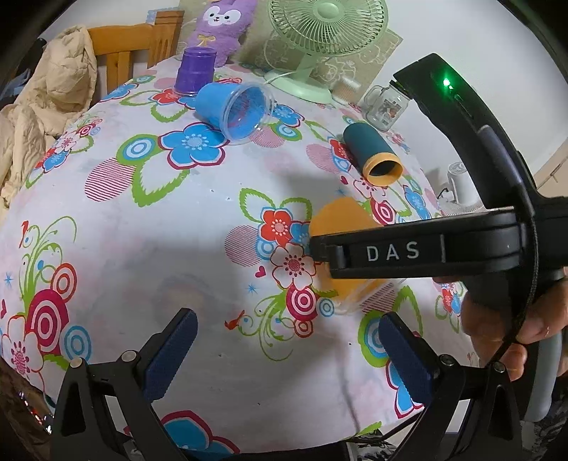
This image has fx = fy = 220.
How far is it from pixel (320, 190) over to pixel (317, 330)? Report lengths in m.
Roughly 0.158m.

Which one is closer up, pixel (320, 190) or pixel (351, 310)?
Pixel (351, 310), I think.

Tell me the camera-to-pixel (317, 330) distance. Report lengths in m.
About 0.165m.

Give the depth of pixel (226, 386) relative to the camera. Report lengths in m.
Roughly 0.121m from the viewpoint.

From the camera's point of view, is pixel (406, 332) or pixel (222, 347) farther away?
My answer is pixel (222, 347).

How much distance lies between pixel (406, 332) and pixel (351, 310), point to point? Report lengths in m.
Estimated: 0.102m.

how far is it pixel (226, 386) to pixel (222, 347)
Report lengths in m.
Just about 0.028m.

